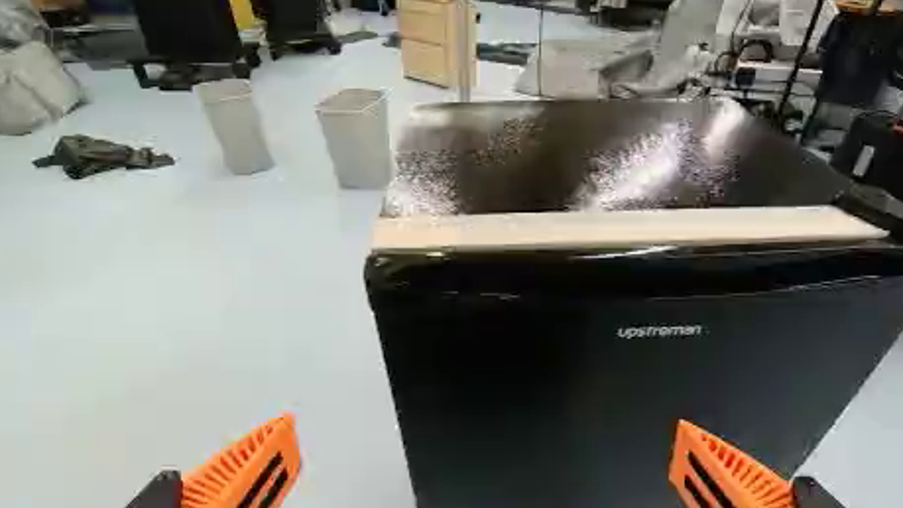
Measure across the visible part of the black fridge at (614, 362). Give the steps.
Real span ~ 46.3 cm
Edges: (388, 367), (879, 358)
Apparent span = sqrt((879 - 388)**2 + (367 - 358)**2) = 491 px
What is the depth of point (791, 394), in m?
0.47
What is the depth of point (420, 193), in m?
0.45
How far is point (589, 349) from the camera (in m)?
0.41
